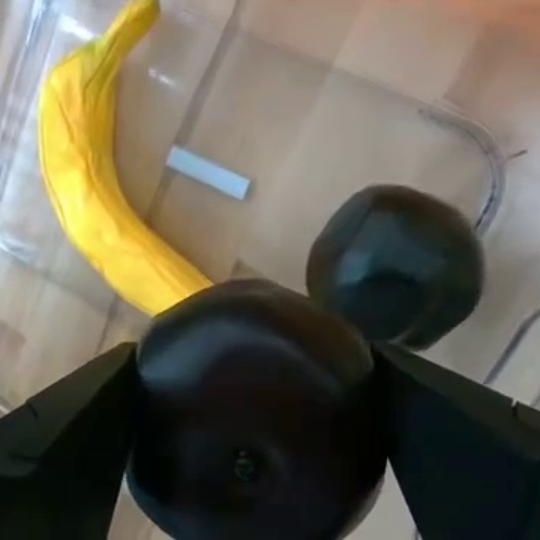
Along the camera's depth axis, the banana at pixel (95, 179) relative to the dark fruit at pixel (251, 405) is farther.
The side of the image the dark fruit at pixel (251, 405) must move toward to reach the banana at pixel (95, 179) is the left.
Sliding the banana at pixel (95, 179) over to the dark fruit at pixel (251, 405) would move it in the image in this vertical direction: down.
